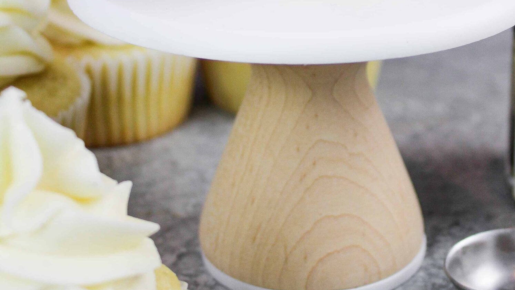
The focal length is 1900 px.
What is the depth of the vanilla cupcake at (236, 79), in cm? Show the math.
Edge pixels: (204, 83), (377, 85)
Actual size ≈ 4.6 cm
Apparent size = sqrt((377 - 204)^2 + (85 - 83)^2) = 173 px
Depth = focal length * actual size / apparent size = 1900 * 4.6 / 173 = 50.5 cm
